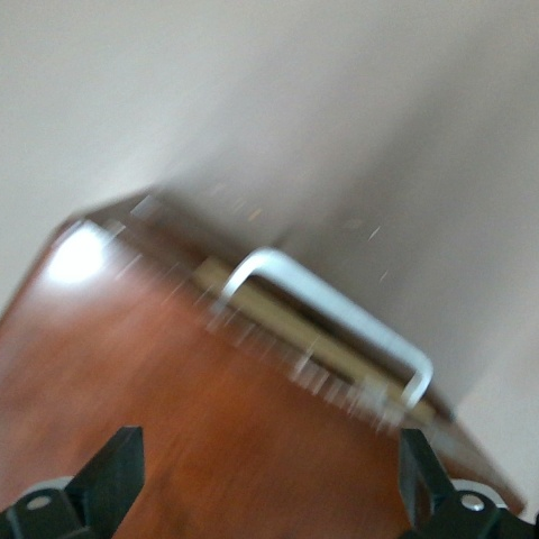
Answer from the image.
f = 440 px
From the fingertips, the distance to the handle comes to 0.14 metres.
